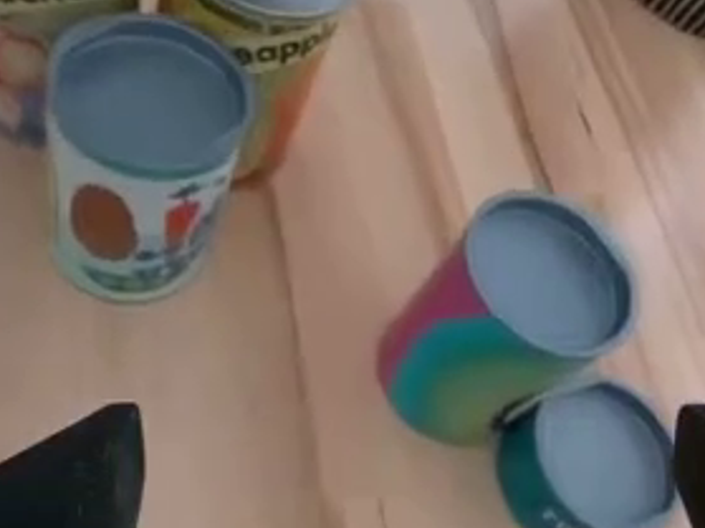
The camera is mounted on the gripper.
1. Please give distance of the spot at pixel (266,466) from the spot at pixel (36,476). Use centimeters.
22 cm.
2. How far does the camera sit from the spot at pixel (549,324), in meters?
0.27 m.
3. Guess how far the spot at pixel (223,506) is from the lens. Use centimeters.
28 cm.
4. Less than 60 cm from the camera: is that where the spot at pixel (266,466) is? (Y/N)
Y.
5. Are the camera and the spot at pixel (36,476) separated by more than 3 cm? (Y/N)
Y.
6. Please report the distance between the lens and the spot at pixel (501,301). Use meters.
0.27 m.
